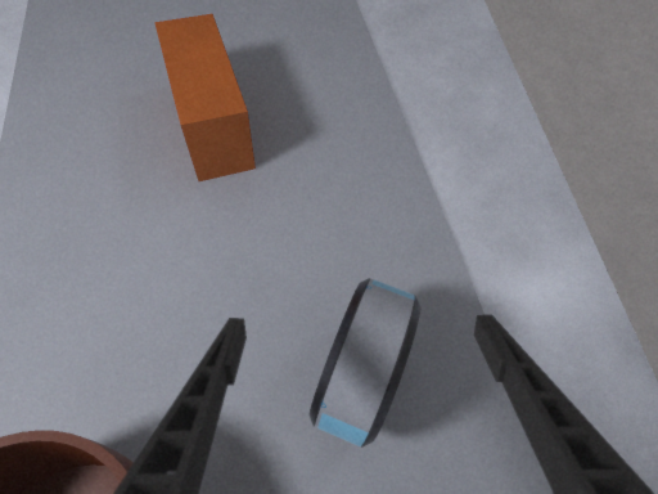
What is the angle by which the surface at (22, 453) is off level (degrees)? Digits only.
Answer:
88
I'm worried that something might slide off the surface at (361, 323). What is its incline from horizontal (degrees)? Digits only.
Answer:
2
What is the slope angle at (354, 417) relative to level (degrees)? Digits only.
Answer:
57
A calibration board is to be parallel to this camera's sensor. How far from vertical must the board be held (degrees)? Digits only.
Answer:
60
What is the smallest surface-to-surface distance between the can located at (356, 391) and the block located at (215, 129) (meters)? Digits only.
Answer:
0.15
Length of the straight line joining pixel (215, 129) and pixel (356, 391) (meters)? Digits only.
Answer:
0.21
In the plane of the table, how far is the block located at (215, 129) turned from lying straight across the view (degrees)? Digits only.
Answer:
71
